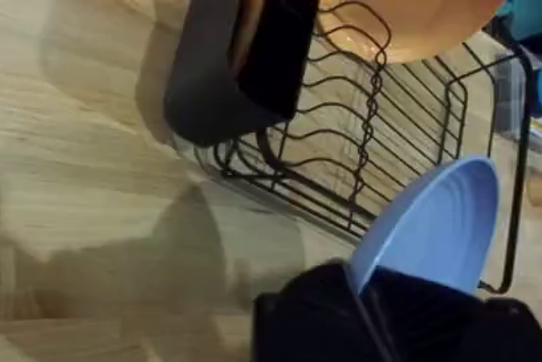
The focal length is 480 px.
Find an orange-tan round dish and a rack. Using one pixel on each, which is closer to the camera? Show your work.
Orange-tan round dish: at (430, 24), depth ≈ 49.8 cm
Rack: at (386, 117), depth ≈ 56.9 cm
Compare the depths: 49.8 < 56.9
Closer to the camera: orange-tan round dish
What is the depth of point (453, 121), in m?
0.67
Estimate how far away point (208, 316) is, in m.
0.40
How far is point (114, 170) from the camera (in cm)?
35.5
